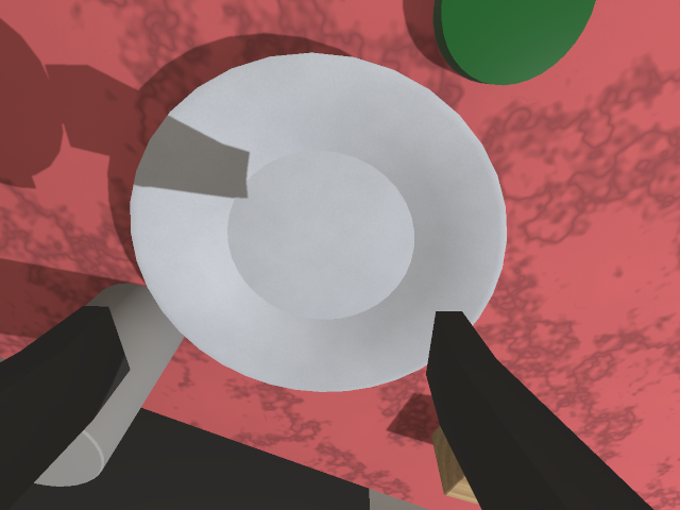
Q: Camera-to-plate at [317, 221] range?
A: 15.7 cm
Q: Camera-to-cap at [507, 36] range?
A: 11.4 cm
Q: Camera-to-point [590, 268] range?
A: 16.9 cm
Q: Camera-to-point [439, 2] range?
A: 11.4 cm
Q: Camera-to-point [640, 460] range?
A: 23.7 cm
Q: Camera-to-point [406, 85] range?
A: 11.5 cm
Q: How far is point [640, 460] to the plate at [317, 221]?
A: 27.5 cm
